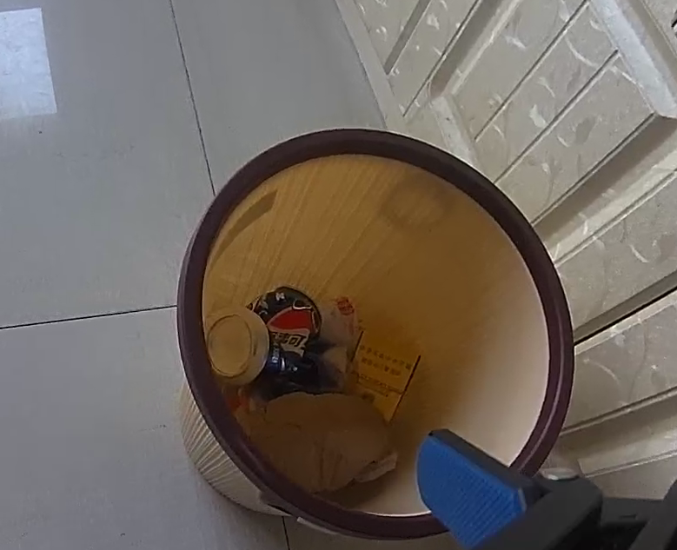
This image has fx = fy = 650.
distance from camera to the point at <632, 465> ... 17 inches
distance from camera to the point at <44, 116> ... 25 inches
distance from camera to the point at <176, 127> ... 26 inches
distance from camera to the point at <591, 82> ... 17 inches
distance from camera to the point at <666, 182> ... 15 inches
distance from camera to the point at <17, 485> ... 19 inches
